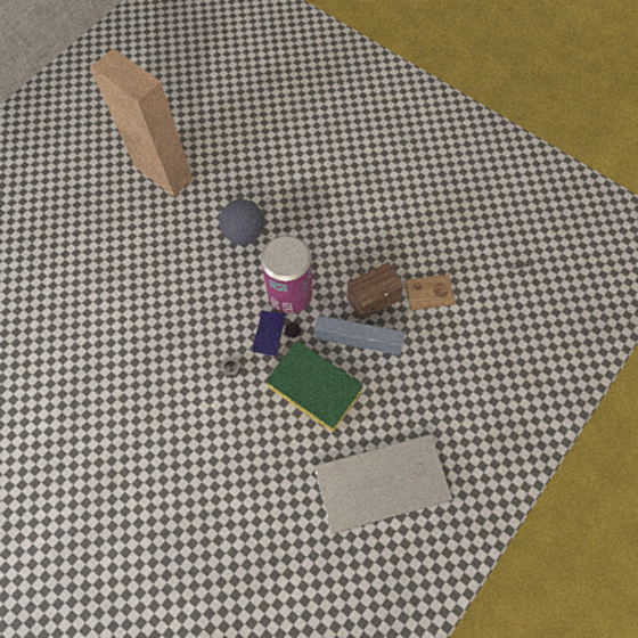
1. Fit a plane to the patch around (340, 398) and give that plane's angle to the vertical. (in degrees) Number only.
90
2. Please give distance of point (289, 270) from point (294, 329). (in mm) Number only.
125
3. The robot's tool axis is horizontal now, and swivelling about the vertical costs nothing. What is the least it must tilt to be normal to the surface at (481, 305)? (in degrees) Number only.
90
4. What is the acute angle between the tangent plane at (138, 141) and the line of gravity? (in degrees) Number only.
0
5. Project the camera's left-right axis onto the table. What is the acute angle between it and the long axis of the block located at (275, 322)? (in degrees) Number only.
79
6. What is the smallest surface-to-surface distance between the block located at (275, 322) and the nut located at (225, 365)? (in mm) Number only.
26
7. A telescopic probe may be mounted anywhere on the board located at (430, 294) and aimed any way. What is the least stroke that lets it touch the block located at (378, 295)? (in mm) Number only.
12
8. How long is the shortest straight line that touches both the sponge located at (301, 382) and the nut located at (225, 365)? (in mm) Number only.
44
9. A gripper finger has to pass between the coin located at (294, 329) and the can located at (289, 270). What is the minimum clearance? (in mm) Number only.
13
